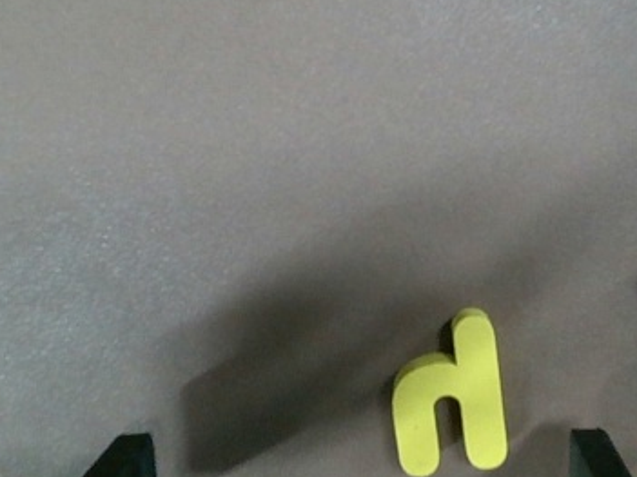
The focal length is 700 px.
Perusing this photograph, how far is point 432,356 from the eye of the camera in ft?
0.498

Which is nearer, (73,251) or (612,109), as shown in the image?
(612,109)

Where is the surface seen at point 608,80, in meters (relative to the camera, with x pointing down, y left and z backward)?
(-0.032, -0.060, -0.136)

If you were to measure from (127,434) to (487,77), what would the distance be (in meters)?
0.105

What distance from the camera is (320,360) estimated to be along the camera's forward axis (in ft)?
0.514

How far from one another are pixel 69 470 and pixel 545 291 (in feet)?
0.374

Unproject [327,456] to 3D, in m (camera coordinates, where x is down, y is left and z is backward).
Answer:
(0.048, -0.003, -0.161)

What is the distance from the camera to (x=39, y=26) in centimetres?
15.1

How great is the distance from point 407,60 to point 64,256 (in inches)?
3.34

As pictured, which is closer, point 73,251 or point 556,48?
point 556,48

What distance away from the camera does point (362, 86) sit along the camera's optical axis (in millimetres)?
144

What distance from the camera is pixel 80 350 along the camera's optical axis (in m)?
0.164

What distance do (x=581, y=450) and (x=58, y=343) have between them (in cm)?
11.3

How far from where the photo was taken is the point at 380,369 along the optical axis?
0.509ft

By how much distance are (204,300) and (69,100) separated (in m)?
0.051

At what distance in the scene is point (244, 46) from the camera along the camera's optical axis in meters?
0.145

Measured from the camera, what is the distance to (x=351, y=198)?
14.9cm

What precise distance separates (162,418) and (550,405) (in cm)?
8.6

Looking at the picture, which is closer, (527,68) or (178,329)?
(527,68)

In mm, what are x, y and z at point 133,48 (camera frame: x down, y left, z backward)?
(-40, 38, -149)

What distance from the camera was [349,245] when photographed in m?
0.151
